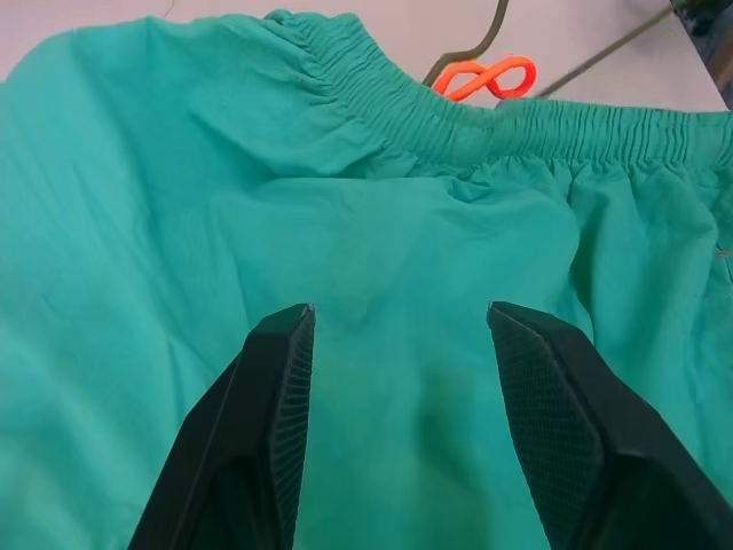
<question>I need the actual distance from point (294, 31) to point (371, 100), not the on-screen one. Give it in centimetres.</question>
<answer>4.0 cm</answer>
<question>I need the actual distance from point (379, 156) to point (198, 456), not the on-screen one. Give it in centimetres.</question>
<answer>13.0 cm</answer>
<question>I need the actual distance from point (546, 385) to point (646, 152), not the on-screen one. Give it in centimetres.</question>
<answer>13.4 cm</answer>
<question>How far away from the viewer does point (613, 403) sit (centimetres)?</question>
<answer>6.4 cm</answer>
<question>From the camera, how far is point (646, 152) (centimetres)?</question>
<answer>16.5 cm</answer>
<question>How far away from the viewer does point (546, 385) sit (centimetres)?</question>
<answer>7.3 cm</answer>
